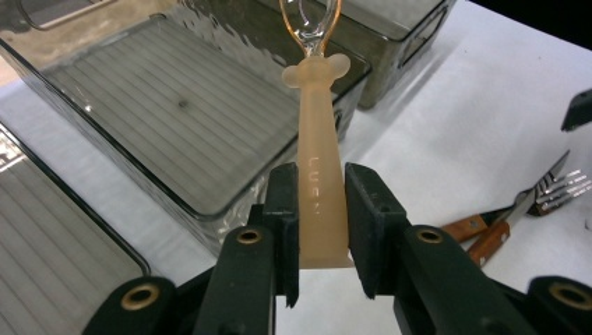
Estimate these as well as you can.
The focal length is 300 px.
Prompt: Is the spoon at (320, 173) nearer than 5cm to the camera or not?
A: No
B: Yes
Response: A

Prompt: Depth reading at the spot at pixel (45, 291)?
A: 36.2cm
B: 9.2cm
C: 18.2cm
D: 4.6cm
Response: C

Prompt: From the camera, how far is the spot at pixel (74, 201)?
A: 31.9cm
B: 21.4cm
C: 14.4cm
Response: B

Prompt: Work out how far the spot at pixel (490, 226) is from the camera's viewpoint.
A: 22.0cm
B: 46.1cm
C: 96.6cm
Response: A

